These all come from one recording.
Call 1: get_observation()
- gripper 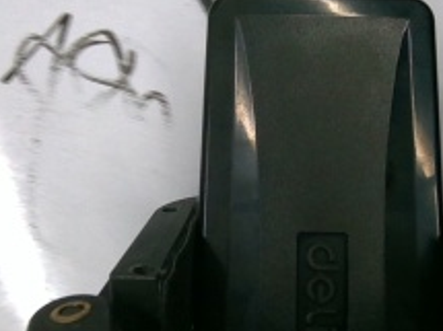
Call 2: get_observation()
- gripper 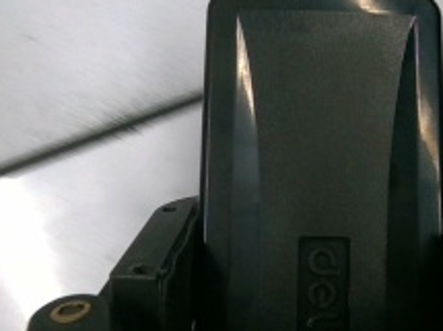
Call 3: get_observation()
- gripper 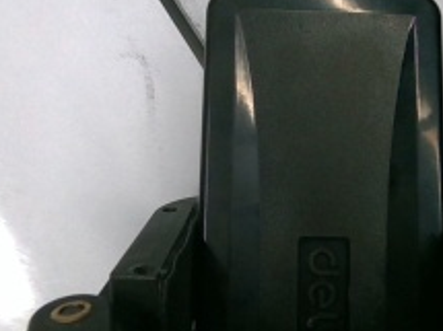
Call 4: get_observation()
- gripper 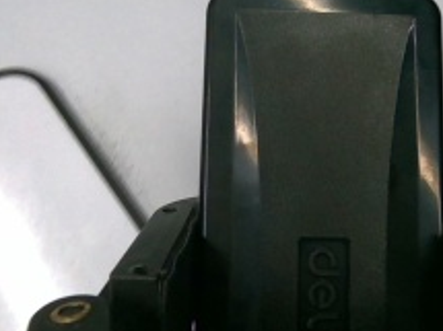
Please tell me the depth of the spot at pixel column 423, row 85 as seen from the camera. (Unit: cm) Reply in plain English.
The camera sees the spot at pixel column 423, row 85 at a depth of 7.8 centimetres.
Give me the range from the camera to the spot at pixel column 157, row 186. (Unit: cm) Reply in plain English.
From where the picture was taken, the spot at pixel column 157, row 186 is about 17.7 centimetres away.
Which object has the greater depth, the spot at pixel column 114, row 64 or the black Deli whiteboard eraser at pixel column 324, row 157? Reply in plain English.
Out of the spot at pixel column 114, row 64 and the black Deli whiteboard eraser at pixel column 324, row 157, the one further from the camera is the spot at pixel column 114, row 64.
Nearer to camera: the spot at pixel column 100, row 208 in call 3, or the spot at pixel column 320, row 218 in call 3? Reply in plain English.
From the camera's viewpoint, the closer of the spot at pixel column 100, row 208 in call 3 and the spot at pixel column 320, row 218 in call 3 is the spot at pixel column 320, row 218 in call 3.
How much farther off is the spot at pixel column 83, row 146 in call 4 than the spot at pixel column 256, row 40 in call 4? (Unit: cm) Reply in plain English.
Along the optical axis, the spot at pixel column 83, row 146 in call 4 is offset behind the spot at pixel column 256, row 40 in call 4 by 10.1 centimetres.
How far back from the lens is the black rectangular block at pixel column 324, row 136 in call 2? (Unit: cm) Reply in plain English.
From the lens, the black rectangular block at pixel column 324, row 136 in call 2 is about 7.9 centimetres away.
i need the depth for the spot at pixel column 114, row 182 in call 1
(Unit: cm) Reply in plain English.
The spot at pixel column 114, row 182 in call 1 is at a depth of 12.1 centimetres.
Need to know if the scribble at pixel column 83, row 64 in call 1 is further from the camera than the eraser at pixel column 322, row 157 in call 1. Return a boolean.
True
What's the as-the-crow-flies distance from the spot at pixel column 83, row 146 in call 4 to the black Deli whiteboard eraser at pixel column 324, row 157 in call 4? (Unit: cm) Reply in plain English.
The straight-line distance between the spot at pixel column 83, row 146 in call 4 and the black Deli whiteboard eraser at pixel column 324, row 157 in call 4 is 12.8 centimetres.
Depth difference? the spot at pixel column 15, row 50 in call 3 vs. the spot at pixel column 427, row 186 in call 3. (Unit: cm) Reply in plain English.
The offset in depth of the spot at pixel column 15, row 50 in call 3 relative to the spot at pixel column 427, row 186 in call 3 is 4.9 centimetres.
